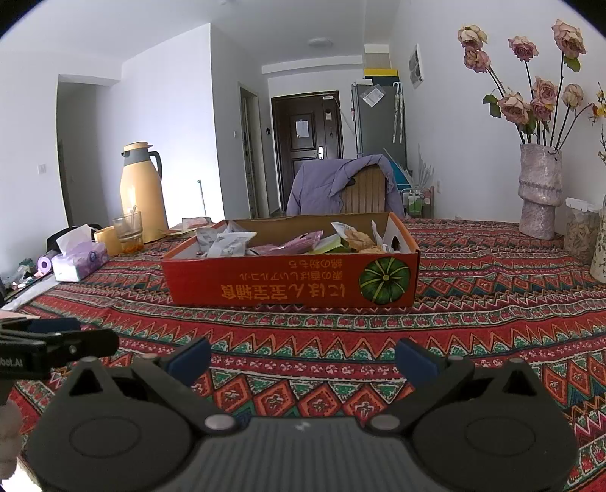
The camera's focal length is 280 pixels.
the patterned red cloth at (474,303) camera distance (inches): 12.1
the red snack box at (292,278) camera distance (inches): 12.7
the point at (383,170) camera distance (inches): 47.0
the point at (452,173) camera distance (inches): 58.1
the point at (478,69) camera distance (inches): 17.2
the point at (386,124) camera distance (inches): 106.3
